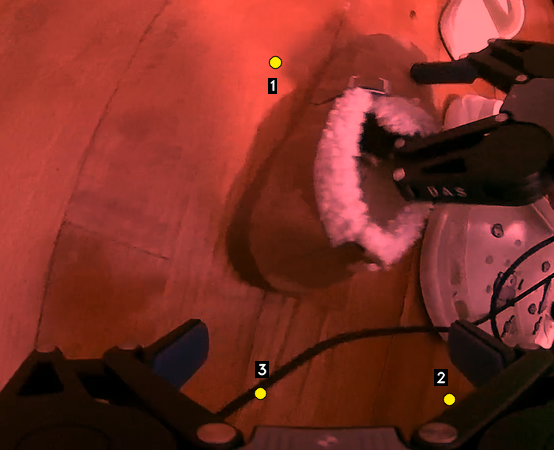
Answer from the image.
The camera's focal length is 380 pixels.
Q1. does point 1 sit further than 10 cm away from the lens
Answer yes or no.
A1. yes

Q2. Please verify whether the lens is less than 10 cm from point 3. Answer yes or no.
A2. no

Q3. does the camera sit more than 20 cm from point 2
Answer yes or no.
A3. yes

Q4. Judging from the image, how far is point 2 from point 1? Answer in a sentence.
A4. It comes to 37.8 cm.

